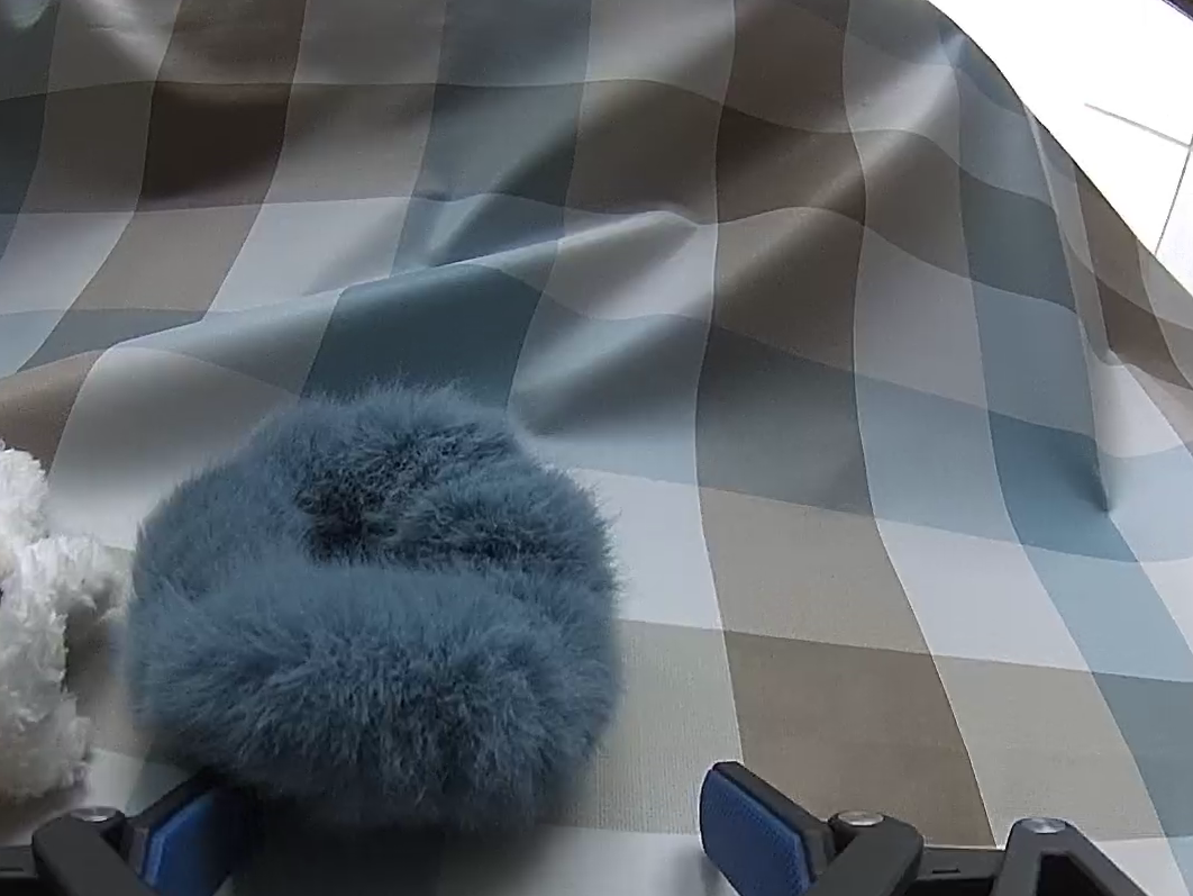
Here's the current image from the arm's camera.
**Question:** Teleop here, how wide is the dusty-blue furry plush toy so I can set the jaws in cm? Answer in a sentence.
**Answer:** The true width of the dusty-blue furry plush toy is 9.2cm.

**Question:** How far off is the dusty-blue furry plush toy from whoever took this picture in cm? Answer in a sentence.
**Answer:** The distance from the camera to the dusty-blue furry plush toy is 13.1cm.

